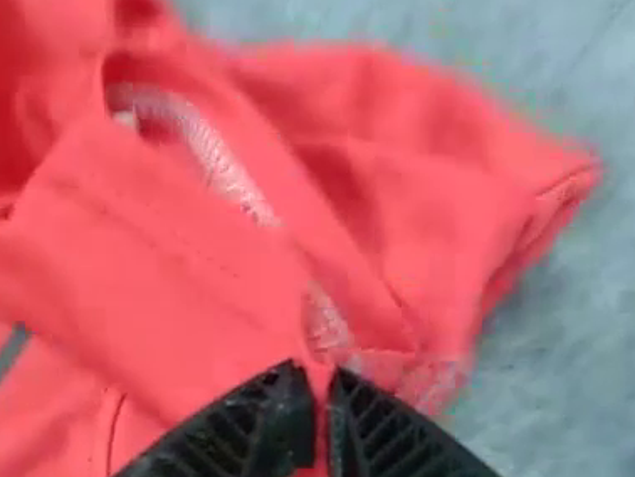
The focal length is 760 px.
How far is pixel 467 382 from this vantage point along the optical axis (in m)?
0.199

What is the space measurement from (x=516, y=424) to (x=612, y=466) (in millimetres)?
31

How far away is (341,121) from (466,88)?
3.1cm

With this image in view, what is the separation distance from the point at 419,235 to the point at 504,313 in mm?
38

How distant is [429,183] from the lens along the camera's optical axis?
6.93 inches

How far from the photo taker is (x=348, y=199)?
0.600 ft

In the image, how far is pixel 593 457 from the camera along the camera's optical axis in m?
0.204

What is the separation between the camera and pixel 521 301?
197mm

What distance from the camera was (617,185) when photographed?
194 mm

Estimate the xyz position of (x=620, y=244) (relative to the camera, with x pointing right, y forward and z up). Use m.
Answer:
(0.080, 0.196, -0.001)

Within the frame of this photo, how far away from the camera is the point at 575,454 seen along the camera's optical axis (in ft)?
0.669

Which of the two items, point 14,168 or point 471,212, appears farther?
point 14,168

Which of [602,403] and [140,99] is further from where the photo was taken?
[602,403]

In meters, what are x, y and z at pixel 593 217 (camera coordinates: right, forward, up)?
(0.072, 0.194, 0.006)

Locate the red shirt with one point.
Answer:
(56, 212)

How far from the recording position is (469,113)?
0.179m

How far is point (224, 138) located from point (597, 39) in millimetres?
95
